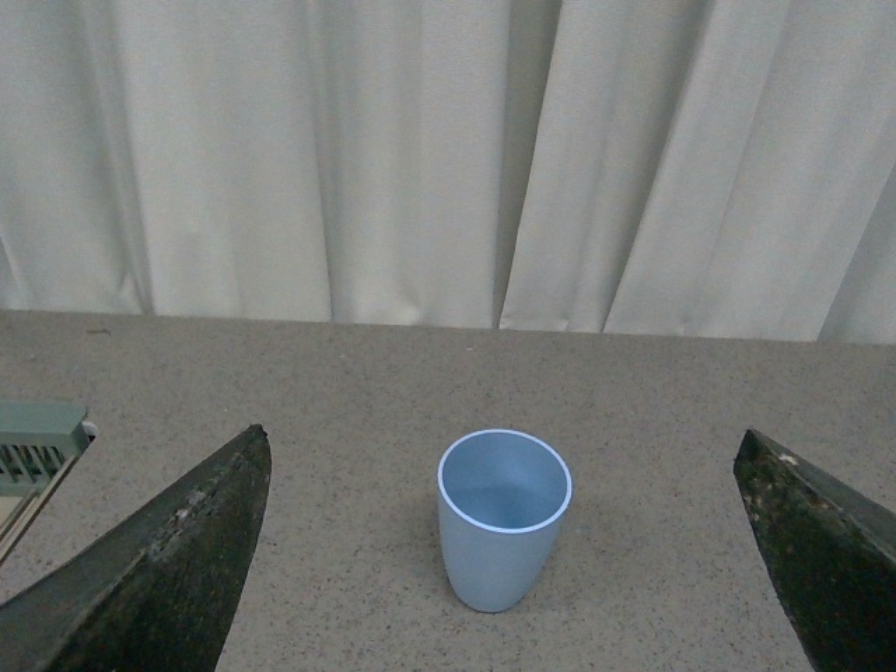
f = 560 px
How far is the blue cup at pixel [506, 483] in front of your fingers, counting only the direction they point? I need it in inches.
8 in or so.
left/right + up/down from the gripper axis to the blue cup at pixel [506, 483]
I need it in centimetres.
Aligning the claw with the blue cup at pixel [506, 483] in the gripper frame takes 3 cm right and 20 cm down.
